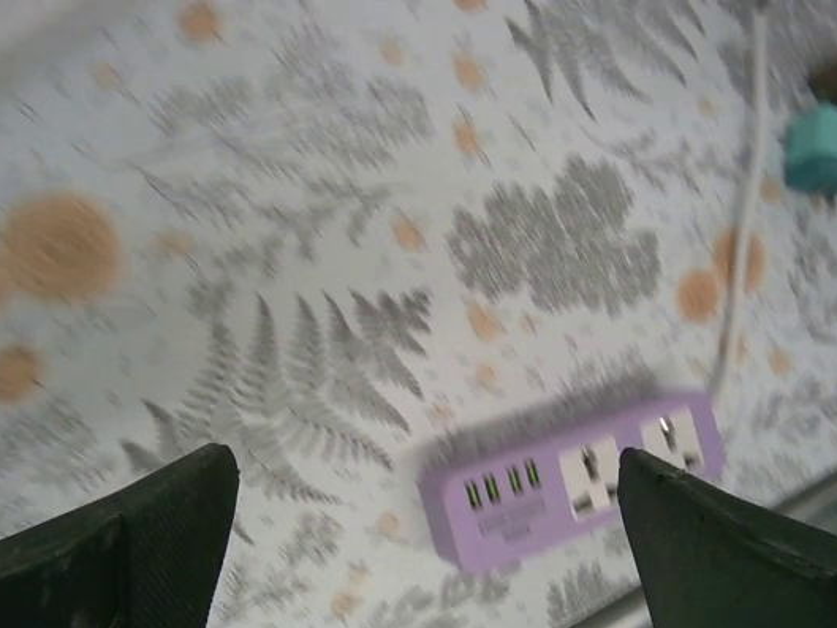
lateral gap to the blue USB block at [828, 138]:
right: 24 centimeters
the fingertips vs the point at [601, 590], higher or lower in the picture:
higher
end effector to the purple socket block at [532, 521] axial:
6 centimeters
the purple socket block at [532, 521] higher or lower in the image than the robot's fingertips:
lower
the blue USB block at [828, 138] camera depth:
37 centimeters
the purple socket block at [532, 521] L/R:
right
